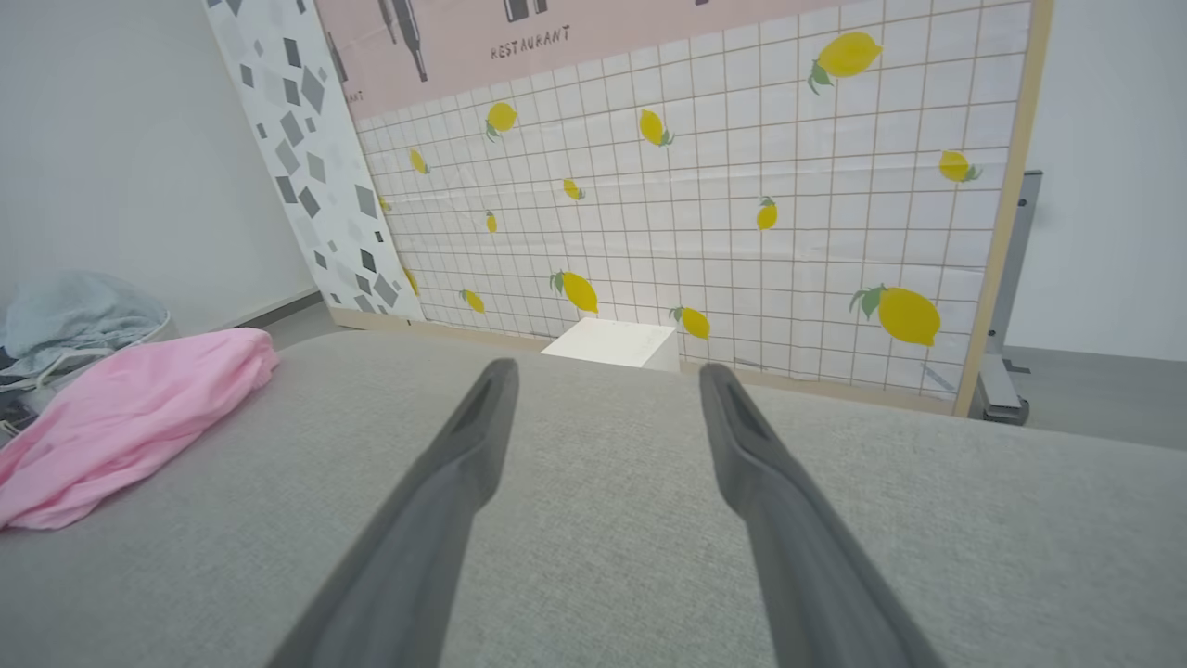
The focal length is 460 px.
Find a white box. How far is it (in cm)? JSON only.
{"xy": [617, 343], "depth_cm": 87.1}
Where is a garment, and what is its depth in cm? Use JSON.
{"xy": [129, 409], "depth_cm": 33.0}
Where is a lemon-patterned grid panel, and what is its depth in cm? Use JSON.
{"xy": [742, 185], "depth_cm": 70.7}
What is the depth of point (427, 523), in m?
0.071
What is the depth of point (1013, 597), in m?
0.158
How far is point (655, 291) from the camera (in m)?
0.879
